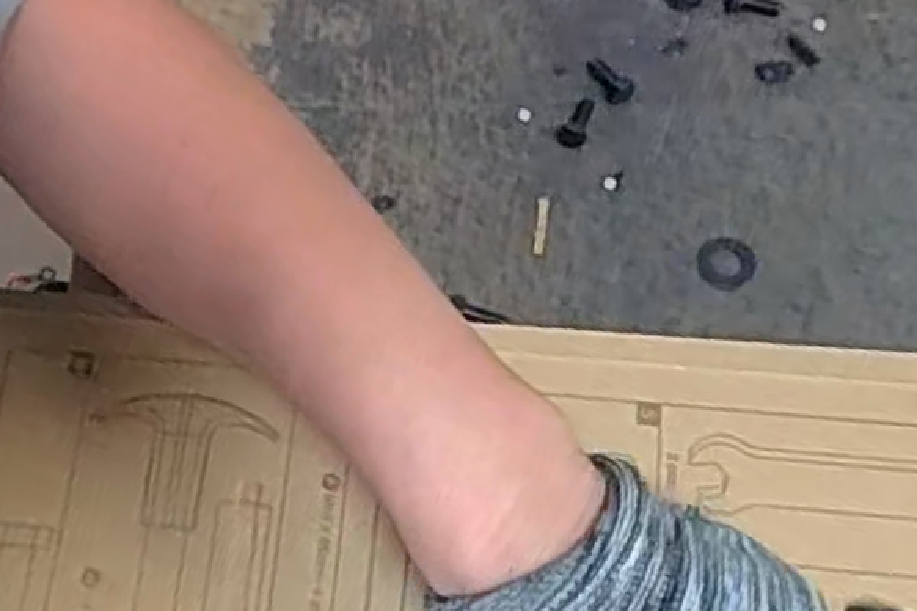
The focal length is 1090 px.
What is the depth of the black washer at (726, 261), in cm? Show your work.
Edge pixels: (695, 263), (757, 263)
Real size ≈ 2.1 cm
Apparent size = 757 − 695 = 62 px
Distance = focal length × real size / apparent size = 1090 × 2.1 / 62 = 36.9 cm
